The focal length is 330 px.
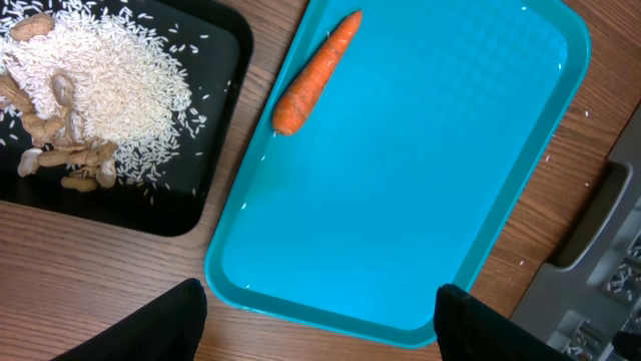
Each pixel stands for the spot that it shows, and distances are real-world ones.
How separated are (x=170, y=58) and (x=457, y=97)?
0.911 feet

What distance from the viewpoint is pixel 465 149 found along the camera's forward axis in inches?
14.12

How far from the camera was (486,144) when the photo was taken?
36.3cm

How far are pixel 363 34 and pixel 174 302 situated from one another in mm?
289

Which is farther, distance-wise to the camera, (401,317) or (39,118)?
(401,317)

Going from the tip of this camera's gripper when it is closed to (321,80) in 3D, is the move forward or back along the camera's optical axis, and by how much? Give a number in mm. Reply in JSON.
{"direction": "forward", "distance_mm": 185}

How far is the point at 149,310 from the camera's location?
7.1cm

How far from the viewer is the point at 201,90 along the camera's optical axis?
0.28 metres

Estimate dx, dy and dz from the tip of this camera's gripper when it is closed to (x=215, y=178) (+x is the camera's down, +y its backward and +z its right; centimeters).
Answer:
(-3.6, -20.9, -9.8)

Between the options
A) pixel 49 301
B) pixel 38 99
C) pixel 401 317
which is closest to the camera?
pixel 38 99

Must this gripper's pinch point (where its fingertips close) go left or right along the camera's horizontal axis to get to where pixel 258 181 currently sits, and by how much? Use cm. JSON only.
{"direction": "left", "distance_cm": 5.9}

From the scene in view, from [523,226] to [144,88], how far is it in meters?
0.45

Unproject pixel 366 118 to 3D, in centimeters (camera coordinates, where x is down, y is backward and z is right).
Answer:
(-6.2, -32.3, 4.4)

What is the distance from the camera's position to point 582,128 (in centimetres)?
39.4

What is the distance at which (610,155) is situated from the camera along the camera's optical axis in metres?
0.41

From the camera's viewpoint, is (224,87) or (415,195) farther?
(415,195)

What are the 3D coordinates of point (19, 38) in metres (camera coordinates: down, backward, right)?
(-0.104, -0.236, -0.221)

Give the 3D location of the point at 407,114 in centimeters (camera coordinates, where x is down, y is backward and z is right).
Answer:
(-6.8, -33.2, 8.7)

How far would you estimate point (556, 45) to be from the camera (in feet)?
1.16

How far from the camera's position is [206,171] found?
11.53 inches

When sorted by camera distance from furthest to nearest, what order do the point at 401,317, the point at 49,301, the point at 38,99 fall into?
the point at 401,317 > the point at 49,301 > the point at 38,99

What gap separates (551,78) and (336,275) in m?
0.33

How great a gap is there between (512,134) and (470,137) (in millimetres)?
56

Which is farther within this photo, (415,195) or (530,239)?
(530,239)

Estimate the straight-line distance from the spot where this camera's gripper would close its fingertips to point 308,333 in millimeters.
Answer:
309

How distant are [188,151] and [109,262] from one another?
0.13m

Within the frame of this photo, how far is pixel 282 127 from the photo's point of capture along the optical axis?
0.917ft
